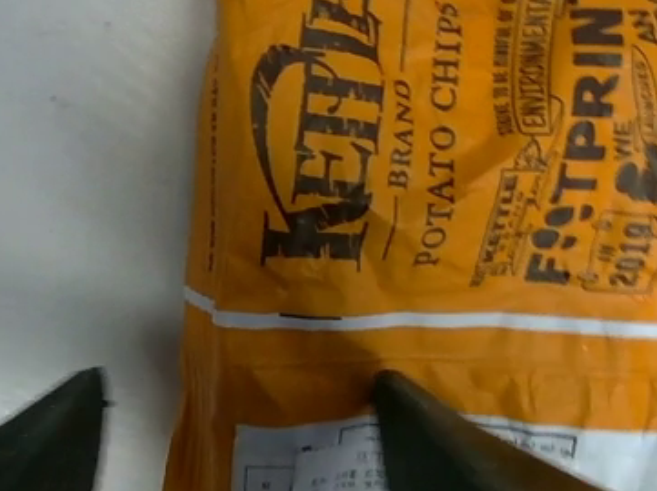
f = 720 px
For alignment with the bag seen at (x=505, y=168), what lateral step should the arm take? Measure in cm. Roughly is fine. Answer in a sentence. With respect to the gripper tips, the lateral displacement of the bag seen at (x=505, y=168) is 5 centimeters right.
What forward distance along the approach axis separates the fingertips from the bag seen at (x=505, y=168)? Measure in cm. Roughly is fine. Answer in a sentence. The axial distance from the jaws to the bag seen at (x=505, y=168) is 3 centimeters.
